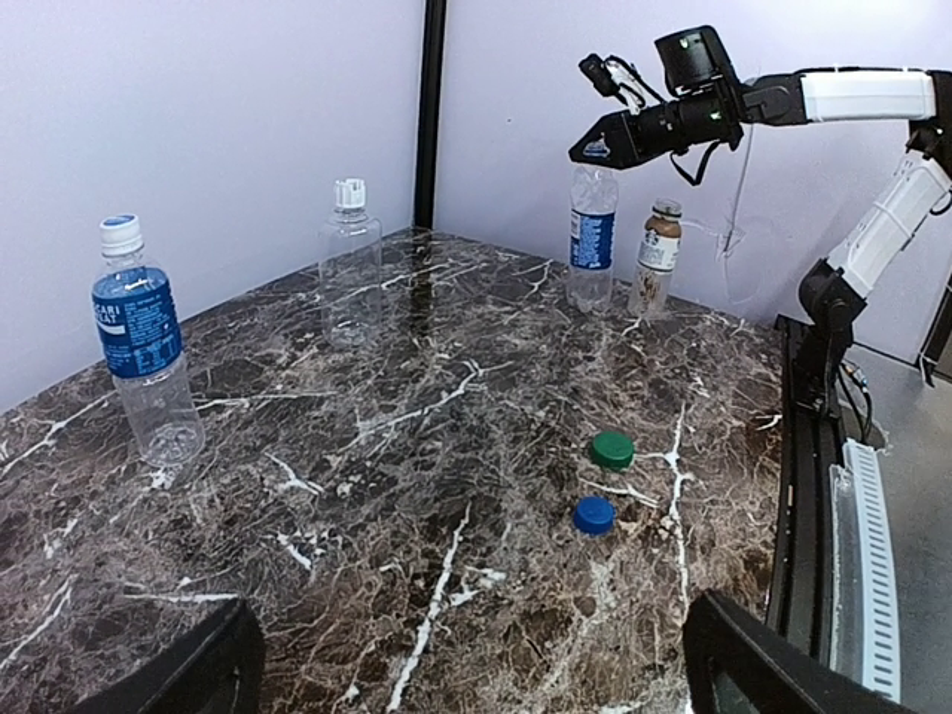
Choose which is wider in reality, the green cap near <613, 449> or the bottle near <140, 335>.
bottle
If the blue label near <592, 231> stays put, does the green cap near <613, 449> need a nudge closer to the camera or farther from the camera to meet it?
farther
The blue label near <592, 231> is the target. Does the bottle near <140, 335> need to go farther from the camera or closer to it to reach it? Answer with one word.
farther
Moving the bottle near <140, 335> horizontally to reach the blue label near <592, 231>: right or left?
right
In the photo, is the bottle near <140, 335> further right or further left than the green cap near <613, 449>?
left
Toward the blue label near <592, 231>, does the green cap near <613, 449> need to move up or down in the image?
up
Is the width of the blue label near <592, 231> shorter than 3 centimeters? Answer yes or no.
no
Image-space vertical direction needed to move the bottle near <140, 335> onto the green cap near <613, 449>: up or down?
down
